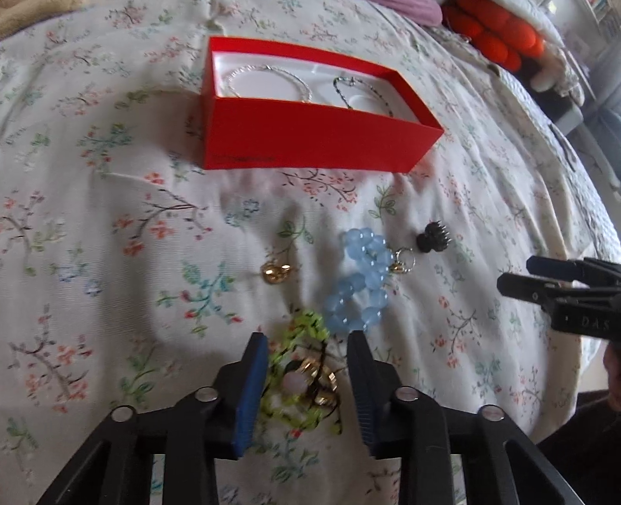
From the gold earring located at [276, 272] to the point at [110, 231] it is ninety-nine millimetres.
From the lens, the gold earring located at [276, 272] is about one hundred sixty-one millimetres away.
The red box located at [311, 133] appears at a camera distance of one hundred sixty-nine millimetres.
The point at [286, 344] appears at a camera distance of one hundred forty-five millimetres.
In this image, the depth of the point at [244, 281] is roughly one hundred fifty-one millimetres.
